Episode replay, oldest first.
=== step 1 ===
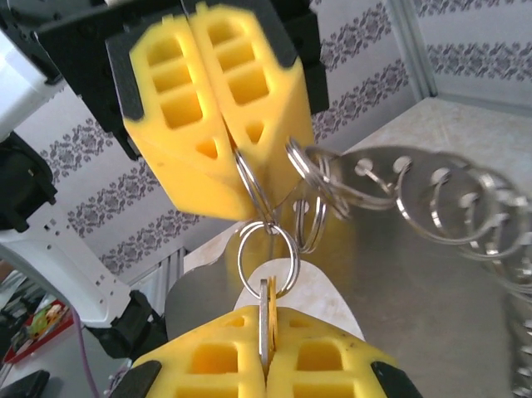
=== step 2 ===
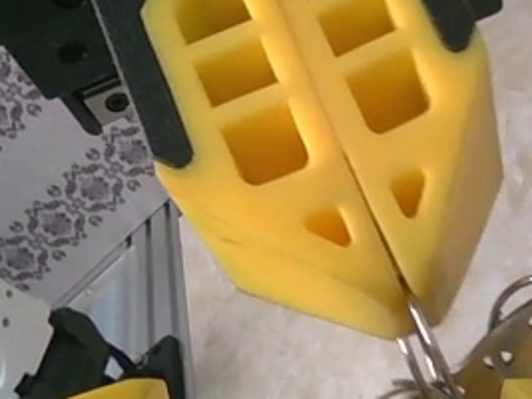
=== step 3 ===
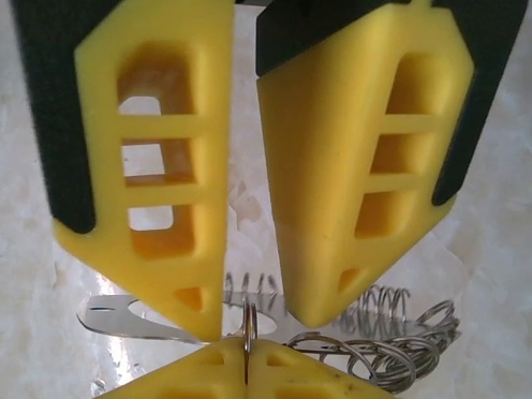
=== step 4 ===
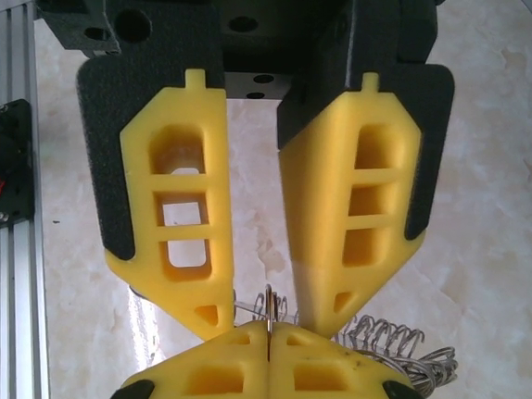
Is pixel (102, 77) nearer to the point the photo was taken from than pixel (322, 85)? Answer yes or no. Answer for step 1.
Yes.

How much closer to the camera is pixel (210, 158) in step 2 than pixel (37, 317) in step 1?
83.2 cm.

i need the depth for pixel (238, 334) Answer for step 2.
63.6 cm.

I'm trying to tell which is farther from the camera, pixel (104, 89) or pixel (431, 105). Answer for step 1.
Pixel (431, 105).

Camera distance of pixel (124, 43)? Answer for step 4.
6.7 cm.

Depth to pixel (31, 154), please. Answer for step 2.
82.9 cm.

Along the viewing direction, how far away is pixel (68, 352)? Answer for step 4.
41.1 cm.

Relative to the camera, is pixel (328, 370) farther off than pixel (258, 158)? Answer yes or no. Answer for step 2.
Yes.

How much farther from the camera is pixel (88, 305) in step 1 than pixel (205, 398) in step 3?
37.2 cm.

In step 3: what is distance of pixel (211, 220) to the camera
6.9 cm.

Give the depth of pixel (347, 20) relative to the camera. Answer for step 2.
11.5 cm.

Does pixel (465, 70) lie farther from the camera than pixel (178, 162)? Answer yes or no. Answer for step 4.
Yes.

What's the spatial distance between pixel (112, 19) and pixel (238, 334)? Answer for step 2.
53.3 cm.

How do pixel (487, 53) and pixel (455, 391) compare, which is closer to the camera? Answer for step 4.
Pixel (455, 391).

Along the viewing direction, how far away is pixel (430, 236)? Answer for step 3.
37.9 cm.

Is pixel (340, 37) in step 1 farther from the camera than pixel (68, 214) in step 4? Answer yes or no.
Yes.

